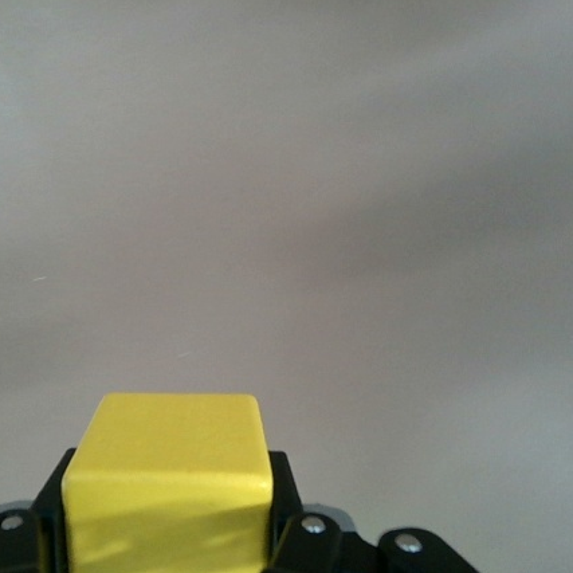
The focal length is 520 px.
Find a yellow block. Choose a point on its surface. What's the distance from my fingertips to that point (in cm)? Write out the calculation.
Where the fingertips would meet: at (179, 479), depth ≈ 16.4 cm
Yellow block: at (167, 483), depth ≈ 13.0 cm
Ahead = object depth - fingertip depth = 13.0 - 16.4 = -3.4 cm
Right of the fingertips ≈ -0.1 cm
Down from the fingertips ≈ -1.1 cm
Straight-line distance = √(ahead² + right² + down²) = √((-3.4)² + (-0.1)² + (-1.1)²) = 3.6 cm
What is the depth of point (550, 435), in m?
0.570
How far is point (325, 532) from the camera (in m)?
0.111
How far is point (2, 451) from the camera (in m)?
0.549
